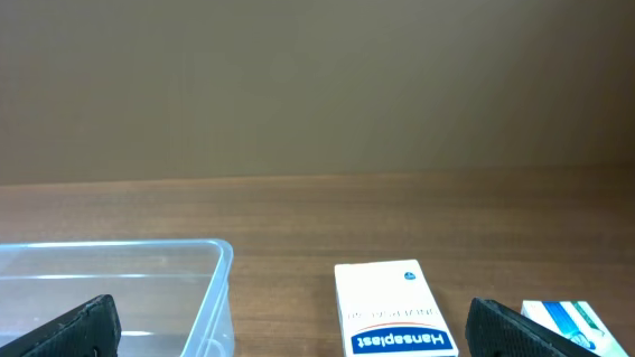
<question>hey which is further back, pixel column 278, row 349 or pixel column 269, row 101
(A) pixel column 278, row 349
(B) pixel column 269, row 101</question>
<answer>(B)</answer>
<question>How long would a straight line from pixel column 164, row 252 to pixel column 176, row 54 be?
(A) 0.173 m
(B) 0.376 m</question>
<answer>(B)</answer>
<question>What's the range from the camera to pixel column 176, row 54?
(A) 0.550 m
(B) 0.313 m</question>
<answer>(A)</answer>
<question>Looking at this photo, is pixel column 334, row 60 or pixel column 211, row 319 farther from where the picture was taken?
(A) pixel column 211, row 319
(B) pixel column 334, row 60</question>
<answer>(B)</answer>
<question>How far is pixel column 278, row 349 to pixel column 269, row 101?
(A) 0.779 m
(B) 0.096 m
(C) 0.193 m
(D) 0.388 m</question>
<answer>(D)</answer>
